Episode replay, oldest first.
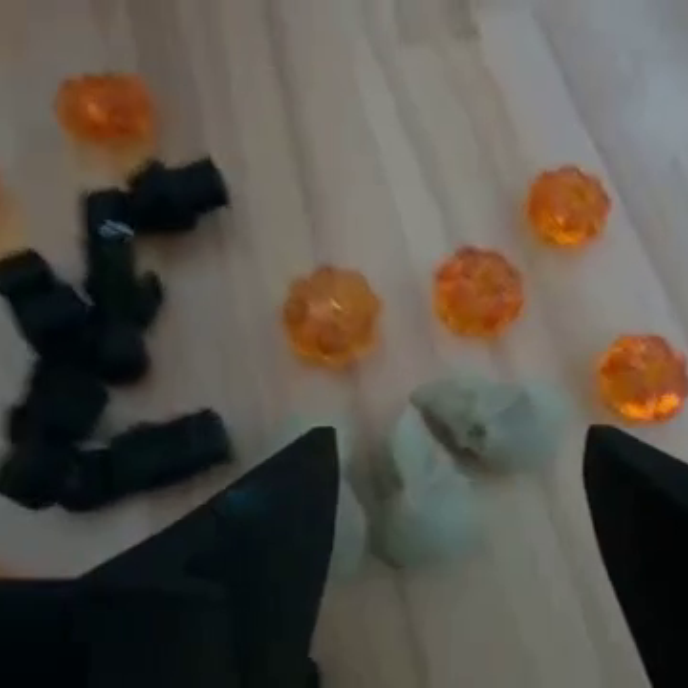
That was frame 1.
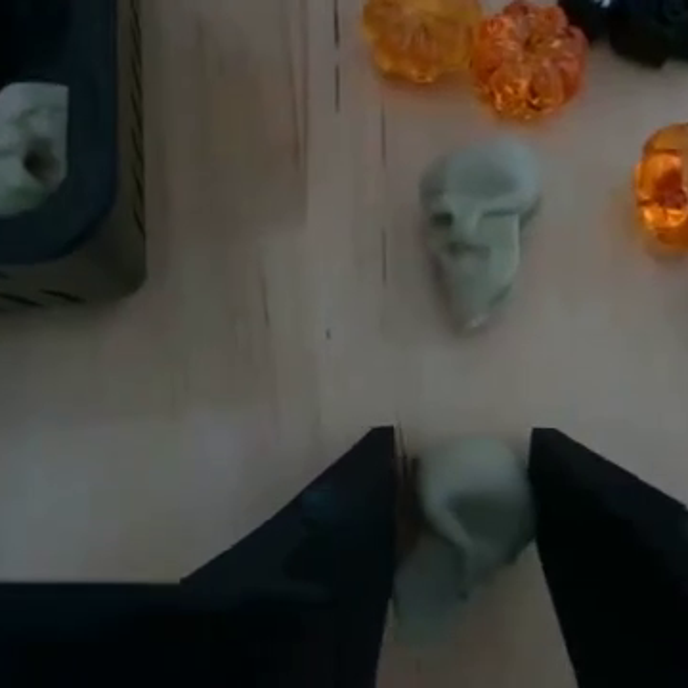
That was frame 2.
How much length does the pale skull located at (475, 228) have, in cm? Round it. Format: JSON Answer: {"value_cm": 3}
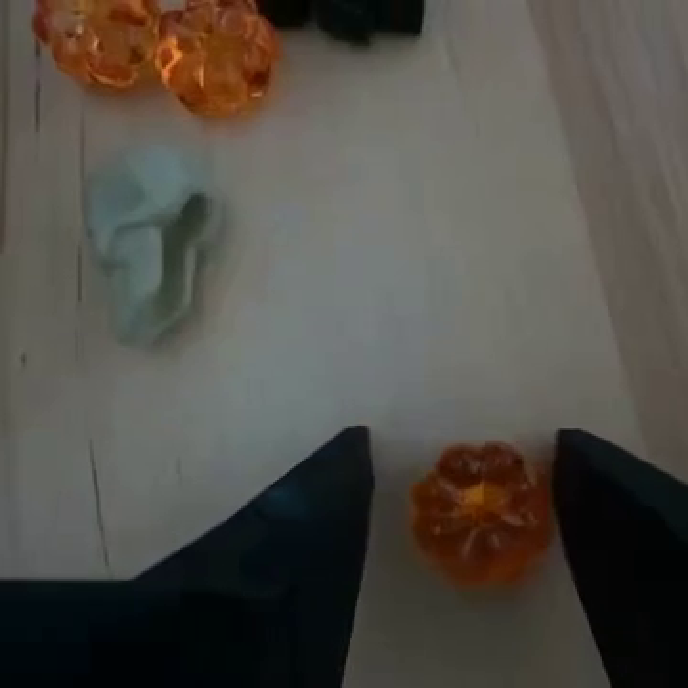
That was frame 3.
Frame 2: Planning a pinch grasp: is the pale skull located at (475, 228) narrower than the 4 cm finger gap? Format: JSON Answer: {"value": true}
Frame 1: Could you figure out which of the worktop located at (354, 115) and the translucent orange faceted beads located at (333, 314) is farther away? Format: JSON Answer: {"value": "worktop"}
